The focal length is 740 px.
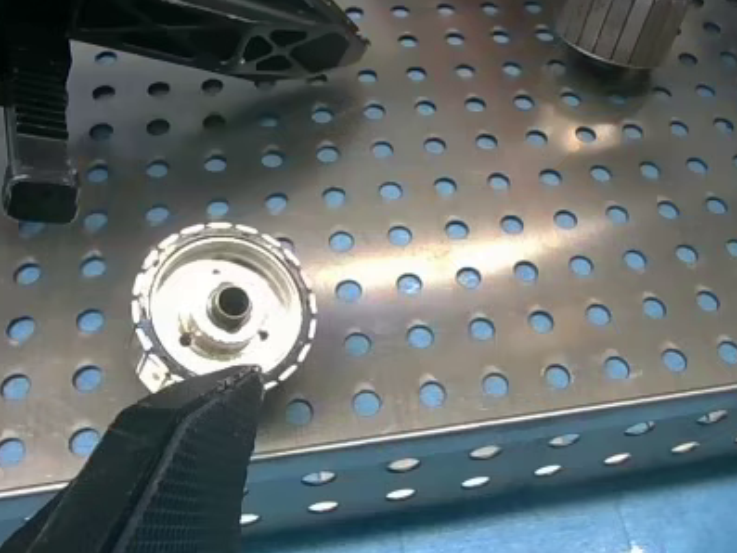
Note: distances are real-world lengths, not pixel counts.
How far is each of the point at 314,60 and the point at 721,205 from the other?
12.4 centimetres

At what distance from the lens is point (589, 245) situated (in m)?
0.194

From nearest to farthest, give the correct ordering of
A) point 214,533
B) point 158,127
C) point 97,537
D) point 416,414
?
point 97,537
point 214,533
point 416,414
point 158,127

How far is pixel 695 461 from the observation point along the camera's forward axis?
0.175 metres

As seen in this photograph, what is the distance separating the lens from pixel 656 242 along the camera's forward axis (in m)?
0.196

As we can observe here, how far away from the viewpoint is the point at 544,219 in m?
0.199

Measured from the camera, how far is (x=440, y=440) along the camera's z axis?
140 millimetres

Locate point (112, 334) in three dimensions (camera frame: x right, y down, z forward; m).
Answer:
(-0.059, 0.014, 0.174)

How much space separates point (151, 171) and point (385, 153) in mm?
64

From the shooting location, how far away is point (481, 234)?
7.70 inches

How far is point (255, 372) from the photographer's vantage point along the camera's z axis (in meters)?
0.105

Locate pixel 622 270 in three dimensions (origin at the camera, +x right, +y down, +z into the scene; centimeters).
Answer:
(6.7, -0.2, 19.0)

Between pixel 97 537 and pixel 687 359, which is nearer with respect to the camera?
pixel 97 537

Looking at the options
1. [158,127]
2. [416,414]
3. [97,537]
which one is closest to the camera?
[97,537]

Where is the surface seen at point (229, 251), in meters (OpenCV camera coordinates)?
(-0.029, -0.005, 0.157)

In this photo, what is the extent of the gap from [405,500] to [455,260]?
63 millimetres

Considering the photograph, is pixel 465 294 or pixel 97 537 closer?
pixel 97 537

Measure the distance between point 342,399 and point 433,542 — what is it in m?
0.038

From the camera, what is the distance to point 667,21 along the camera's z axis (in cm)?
20.8

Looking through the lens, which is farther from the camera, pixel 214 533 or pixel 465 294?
pixel 465 294

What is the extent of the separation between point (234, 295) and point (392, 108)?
3.70 inches

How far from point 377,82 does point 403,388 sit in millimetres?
103

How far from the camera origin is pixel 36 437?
0.160 m
